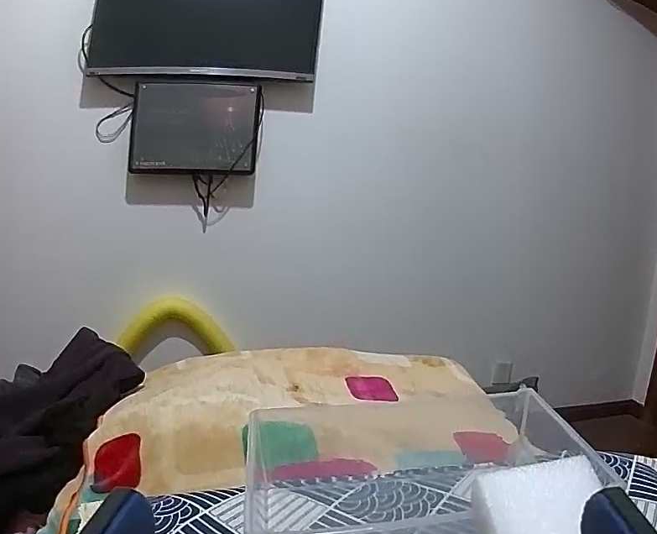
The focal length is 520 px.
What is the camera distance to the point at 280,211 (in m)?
1.67

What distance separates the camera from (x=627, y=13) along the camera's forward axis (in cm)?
188.3

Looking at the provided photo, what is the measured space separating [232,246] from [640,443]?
74.94 inches

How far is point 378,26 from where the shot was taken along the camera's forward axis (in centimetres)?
165.0

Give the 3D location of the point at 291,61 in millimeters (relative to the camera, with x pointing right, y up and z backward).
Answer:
(-123, 653, -1548)

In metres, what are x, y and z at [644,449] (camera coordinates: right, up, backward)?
(1.374, -0.754, -1.832)

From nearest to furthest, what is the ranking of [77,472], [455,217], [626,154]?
[77,472], [455,217], [626,154]

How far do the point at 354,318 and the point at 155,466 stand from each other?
121.6 cm

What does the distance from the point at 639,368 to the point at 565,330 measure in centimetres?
57.9

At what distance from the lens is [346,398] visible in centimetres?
87.5

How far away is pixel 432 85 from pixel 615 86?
2.974 ft

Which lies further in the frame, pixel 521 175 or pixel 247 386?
pixel 521 175

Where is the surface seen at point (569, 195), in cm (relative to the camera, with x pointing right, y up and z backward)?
(96.8, 31.9, -193.4)

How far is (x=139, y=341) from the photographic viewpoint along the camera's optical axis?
62.89 inches

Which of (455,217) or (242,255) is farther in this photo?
(455,217)

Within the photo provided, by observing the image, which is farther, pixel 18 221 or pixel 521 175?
pixel 521 175

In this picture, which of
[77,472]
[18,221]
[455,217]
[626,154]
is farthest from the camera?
[626,154]

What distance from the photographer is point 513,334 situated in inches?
77.48

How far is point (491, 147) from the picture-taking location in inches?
71.49

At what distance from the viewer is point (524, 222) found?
1900 millimetres

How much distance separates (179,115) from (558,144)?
141.0 cm

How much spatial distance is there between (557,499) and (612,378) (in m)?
2.30

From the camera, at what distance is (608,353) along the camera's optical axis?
212.3 cm
